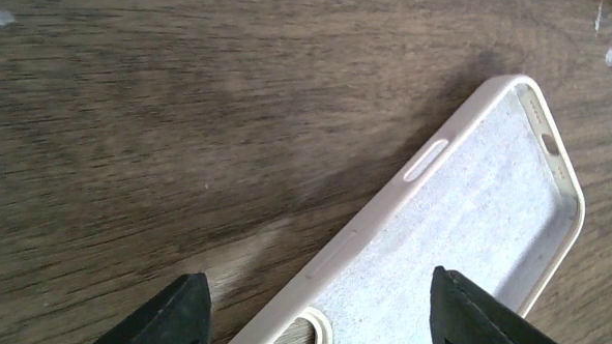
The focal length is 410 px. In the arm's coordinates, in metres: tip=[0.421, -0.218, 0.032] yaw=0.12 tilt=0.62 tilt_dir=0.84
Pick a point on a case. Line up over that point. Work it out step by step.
Case: at (469, 218)
Spot straight below the gripper: (284, 270)
Gap right in the image: about 0.070 m
Gap up in the image: about 0.008 m
Image right, in the arm's axes = (cos(yaw), sin(yaw)) = (cos(0.12), sin(0.12)) = (0.993, 0.120)
Image up, in the arm's axes = (-sin(yaw), cos(yaw)) = (-0.120, 0.993)
Move = gap right * image right + gap up * image up = 0.070 * (0.993, 0.120) + 0.008 * (-0.120, 0.993) = (0.069, 0.016) m
Goal = tip + move = (0.421, -0.218) + (0.069, 0.016) = (0.490, -0.202) m
Distance to move = sqrt(0.069^2 + 0.016^2) = 0.071 m
Lined up before the move (within 0.02 m)? 0.071 >= 0.02, so no
